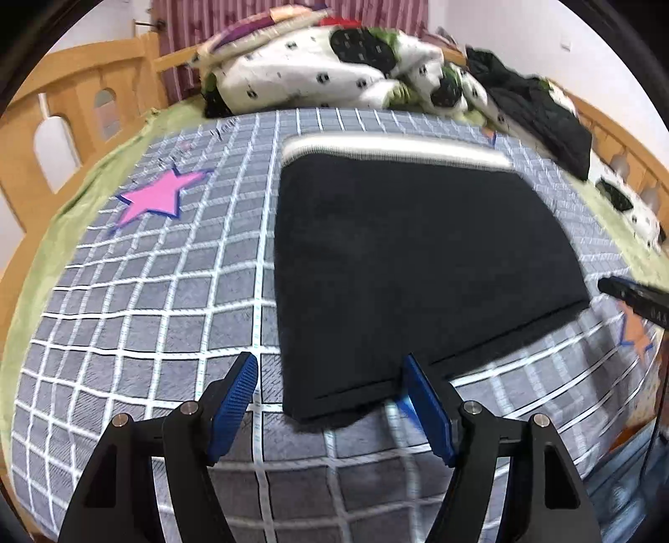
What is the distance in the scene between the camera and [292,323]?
151mm

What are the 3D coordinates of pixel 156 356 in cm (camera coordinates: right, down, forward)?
(-13.2, 5.1, 15.8)

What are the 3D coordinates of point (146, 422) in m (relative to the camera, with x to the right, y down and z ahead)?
(-0.064, 0.046, 0.064)

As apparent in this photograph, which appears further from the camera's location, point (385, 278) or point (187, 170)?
point (187, 170)

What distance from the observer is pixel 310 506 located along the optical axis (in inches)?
4.00

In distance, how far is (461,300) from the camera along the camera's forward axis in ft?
0.497

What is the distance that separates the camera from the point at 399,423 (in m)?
0.137

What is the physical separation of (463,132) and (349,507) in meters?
0.688

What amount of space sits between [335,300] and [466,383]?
0.108 m

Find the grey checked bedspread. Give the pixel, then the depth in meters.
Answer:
[146,293], 0.193 meters

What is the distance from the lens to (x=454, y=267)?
16.7cm

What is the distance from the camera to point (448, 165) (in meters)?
0.243

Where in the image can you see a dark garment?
(539, 108)

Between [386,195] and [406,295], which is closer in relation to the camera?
[406,295]

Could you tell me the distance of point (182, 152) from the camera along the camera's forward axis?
1.241ft

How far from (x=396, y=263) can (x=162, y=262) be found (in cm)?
21.7

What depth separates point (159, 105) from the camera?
2.024 ft

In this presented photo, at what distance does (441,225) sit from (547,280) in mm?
109

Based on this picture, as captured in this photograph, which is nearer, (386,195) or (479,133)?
(386,195)

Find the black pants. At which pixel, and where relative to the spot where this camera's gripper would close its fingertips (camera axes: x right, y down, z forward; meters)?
(418,259), offset (0.061, -0.056, 0.041)
